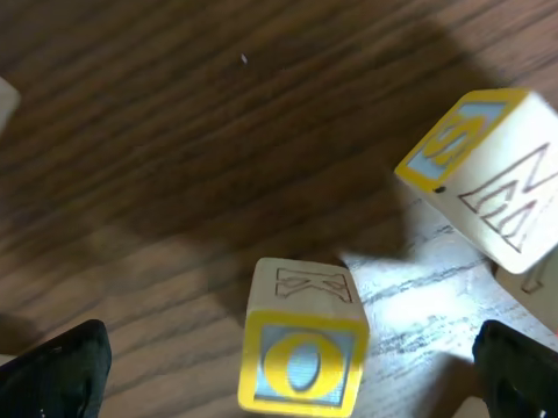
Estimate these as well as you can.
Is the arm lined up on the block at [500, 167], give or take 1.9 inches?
no

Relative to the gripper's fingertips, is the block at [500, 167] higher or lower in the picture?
higher

